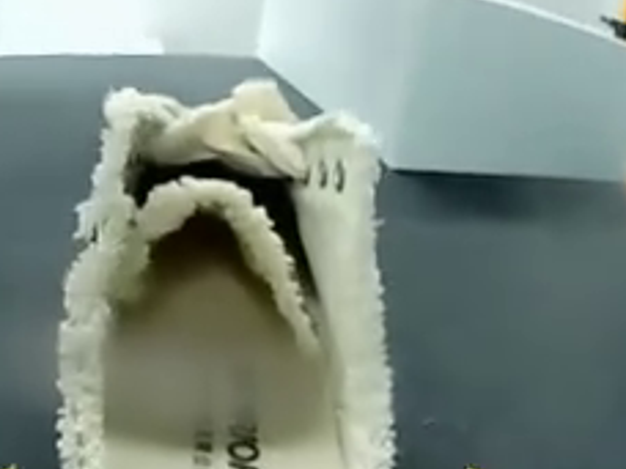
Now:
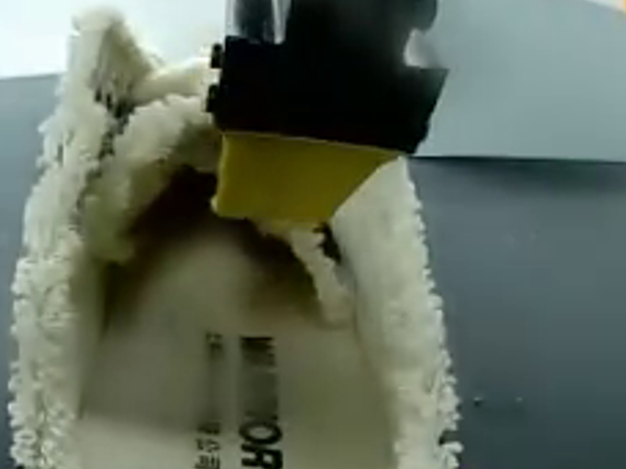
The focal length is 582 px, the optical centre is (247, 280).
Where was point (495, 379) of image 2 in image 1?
[444, 403]
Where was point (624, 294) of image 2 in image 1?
[576, 325]
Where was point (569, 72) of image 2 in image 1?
[555, 97]
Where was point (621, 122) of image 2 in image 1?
[603, 142]
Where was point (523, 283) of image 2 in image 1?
[482, 311]
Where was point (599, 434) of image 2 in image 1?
[528, 458]
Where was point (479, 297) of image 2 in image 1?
[441, 323]
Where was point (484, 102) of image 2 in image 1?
[470, 122]
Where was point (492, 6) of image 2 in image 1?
[486, 33]
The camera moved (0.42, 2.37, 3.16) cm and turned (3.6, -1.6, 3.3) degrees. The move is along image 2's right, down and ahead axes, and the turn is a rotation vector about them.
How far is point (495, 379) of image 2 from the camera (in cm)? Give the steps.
Match in image 1: (444, 403)
Lens distortion: too large to triangulate
Depth ≈ 17.6 cm
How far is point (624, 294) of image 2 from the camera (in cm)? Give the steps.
Match in image 1: (576, 325)
Lens distortion: too large to triangulate
Depth ≈ 23.3 cm
